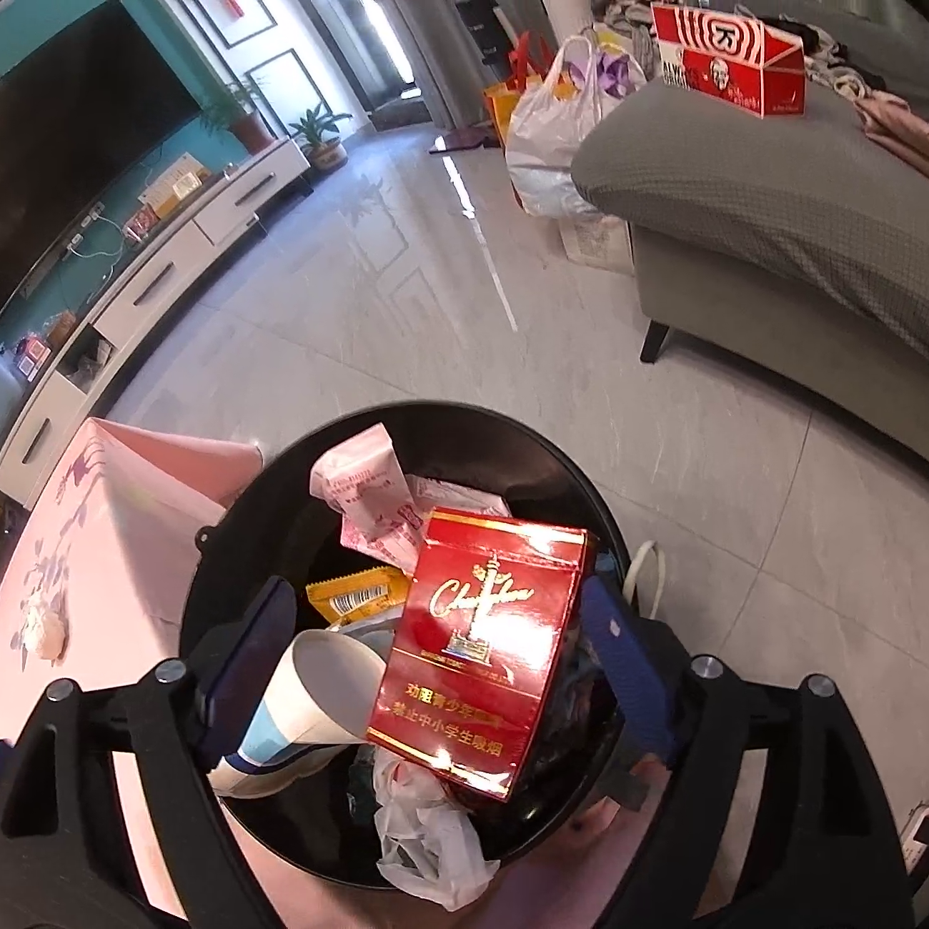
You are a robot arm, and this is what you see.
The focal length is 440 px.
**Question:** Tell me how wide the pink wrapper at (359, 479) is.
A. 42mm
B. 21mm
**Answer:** A

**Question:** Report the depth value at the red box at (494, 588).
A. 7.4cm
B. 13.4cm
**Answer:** B

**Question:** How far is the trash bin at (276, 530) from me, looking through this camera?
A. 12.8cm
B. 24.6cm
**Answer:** B

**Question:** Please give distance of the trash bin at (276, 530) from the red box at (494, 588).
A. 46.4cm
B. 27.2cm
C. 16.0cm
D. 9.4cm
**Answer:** C

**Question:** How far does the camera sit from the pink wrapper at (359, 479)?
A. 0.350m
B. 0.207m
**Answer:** B

